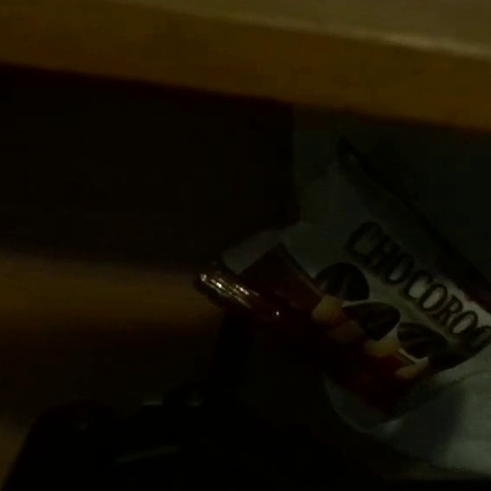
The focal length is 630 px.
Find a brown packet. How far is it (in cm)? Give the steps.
Pixel: (356, 273)
Endpoints: (321, 367), (441, 238)
Span in the image = √((441 − 321)² + (367 − 238)²) = 176 px
True span ≈ 7.0 cm
Depth = focal length × true span ÷ span in the image = 630 × 7.0 ÷ 176 = 25.1 cm
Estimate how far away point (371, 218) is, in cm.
22.0
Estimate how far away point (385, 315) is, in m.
0.235
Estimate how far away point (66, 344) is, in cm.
27.9
